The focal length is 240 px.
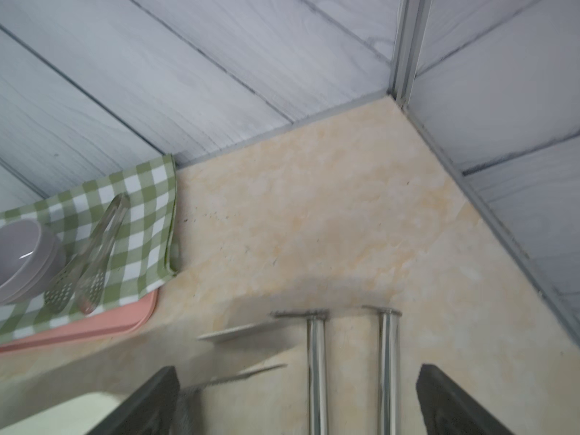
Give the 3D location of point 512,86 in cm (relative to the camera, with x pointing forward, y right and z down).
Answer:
(28.1, 26.2, -14.3)

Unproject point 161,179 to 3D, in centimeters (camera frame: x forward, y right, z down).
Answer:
(41.5, -21.2, -5.8)

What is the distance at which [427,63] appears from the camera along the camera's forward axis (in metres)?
0.392

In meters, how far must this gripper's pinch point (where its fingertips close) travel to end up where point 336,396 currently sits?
0.189

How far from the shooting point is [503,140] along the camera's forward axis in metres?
0.307

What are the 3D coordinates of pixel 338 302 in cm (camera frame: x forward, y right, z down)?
(27.9, 5.7, 9.4)

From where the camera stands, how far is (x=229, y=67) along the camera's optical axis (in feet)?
1.268

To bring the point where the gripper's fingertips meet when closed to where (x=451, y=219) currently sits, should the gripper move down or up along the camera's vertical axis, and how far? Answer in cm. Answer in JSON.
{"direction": "up", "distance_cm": 5.2}

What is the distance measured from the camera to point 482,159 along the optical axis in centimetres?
34.0

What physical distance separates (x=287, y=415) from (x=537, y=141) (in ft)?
1.286

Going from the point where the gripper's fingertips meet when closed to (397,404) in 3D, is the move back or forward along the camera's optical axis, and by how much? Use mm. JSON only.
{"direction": "forward", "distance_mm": 116}

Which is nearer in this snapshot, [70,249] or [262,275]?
[262,275]

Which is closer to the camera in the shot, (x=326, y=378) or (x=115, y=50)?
(x=326, y=378)

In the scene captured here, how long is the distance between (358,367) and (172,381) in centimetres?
21.5

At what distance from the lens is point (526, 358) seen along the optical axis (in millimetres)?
220

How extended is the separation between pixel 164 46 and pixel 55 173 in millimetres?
291

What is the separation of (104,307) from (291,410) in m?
0.269

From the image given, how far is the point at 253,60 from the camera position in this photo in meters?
0.388

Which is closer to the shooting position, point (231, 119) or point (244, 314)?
point (244, 314)

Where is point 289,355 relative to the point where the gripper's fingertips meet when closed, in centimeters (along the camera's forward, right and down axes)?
(17.1, -0.5, 8.7)

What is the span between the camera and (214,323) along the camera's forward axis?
29.7cm

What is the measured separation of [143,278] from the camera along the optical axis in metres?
0.328

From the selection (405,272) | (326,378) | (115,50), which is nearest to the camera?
(326,378)

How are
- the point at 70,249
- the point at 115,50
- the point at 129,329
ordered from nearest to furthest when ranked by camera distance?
1. the point at 129,329
2. the point at 115,50
3. the point at 70,249

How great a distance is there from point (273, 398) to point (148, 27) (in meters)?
0.441

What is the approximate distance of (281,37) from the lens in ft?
1.224
